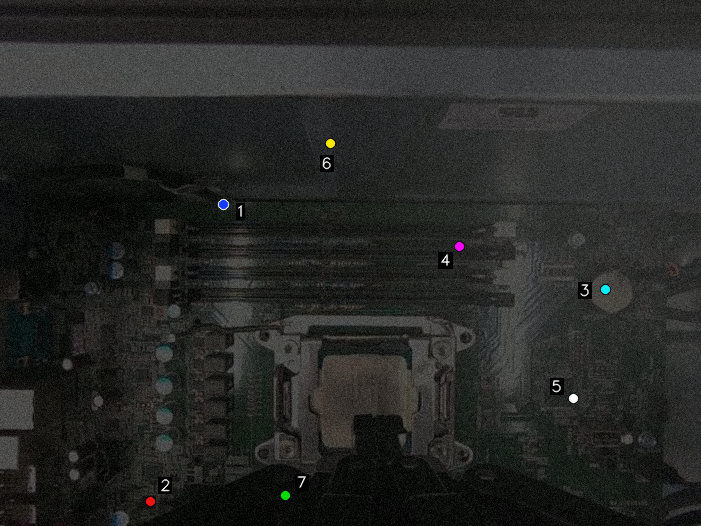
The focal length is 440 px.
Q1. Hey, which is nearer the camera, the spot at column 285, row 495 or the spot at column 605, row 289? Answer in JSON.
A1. {"answer": "spot at column 285, row 495"}

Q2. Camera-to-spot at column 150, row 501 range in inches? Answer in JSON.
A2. {"answer_in": 8.1}

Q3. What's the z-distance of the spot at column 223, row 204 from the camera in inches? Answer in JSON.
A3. {"answer_in": 8.0}

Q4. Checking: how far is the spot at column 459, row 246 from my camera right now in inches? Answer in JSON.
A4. {"answer_in": 7.9}

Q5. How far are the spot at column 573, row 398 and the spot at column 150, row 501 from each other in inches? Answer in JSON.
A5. {"answer_in": 8.2}

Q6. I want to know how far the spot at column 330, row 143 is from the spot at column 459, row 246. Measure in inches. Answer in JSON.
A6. {"answer_in": 4.1}

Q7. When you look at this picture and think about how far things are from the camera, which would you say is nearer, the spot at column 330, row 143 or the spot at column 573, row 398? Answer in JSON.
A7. {"answer": "spot at column 330, row 143"}

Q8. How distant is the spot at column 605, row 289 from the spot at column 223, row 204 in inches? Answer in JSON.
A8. {"answer_in": 7.1}

